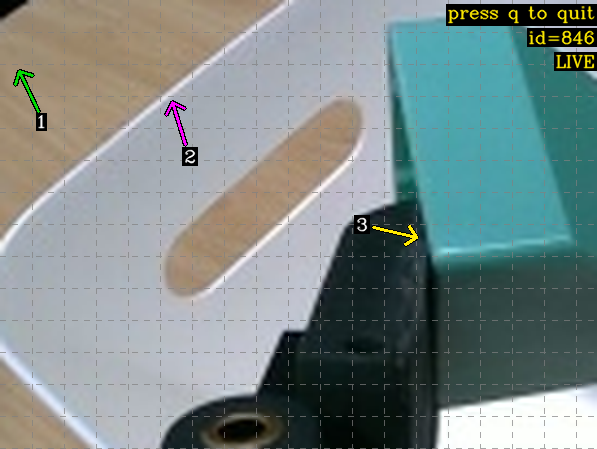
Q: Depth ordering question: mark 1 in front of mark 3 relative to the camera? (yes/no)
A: No
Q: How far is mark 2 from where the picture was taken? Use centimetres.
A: 26.2 cm
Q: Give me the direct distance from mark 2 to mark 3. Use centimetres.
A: 17.6 cm
